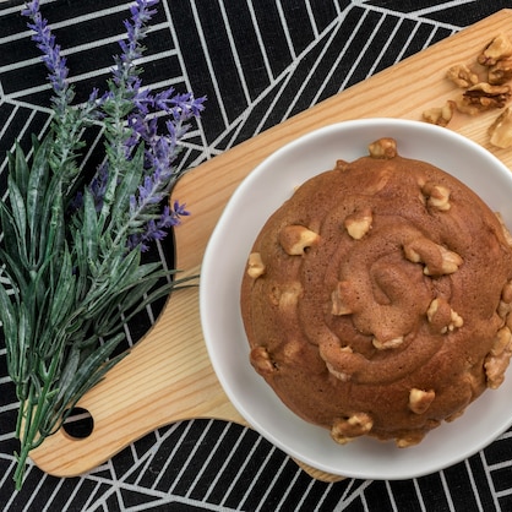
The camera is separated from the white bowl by 64 cm.
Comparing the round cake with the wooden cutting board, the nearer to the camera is the round cake.
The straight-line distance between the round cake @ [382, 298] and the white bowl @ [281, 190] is 11 cm.
